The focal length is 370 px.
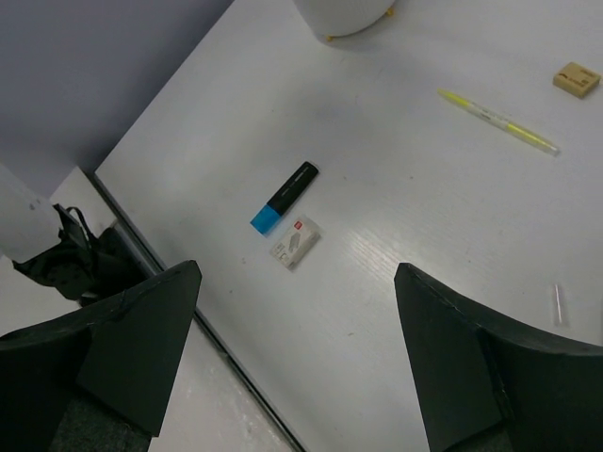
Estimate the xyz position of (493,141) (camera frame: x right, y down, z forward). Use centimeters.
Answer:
(19.0, -8.4, 38.0)

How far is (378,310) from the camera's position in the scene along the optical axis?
0.369m

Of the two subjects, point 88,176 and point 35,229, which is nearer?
point 35,229

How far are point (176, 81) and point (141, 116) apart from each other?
90 millimetres

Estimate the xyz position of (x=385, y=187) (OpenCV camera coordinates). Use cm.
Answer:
(8.5, -3.9, 41.3)

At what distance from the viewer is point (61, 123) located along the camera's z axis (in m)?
0.634

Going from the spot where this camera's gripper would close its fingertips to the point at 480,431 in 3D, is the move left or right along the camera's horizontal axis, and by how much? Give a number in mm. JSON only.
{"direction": "right", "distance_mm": 41}

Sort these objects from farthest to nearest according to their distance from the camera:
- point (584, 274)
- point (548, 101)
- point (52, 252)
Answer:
point (52, 252), point (548, 101), point (584, 274)

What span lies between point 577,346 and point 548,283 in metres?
0.293

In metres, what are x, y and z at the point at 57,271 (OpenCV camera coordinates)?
(-0.285, 0.055, 0.412)

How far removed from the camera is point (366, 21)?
479 mm

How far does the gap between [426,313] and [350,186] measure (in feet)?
1.087

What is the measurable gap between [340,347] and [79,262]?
0.315m

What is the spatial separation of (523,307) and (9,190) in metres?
0.484

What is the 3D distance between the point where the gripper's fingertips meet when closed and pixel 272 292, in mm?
287

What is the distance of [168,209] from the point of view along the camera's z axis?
551mm

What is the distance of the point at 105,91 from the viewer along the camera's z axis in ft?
2.145

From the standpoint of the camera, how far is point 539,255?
32.6 cm

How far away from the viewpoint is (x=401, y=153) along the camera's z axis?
1.376ft

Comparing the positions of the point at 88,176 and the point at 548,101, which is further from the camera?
the point at 88,176

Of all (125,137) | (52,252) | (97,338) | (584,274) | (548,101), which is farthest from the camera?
(125,137)

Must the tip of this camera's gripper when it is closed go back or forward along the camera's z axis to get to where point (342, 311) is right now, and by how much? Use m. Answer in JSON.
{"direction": "forward", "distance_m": 0.235}

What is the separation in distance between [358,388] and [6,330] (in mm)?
610

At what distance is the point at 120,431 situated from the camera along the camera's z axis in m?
0.090

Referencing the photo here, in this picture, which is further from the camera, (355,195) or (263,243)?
(263,243)

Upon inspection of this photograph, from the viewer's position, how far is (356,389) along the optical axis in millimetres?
352

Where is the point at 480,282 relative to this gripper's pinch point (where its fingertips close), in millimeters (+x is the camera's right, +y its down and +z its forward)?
(163, 35, 190)
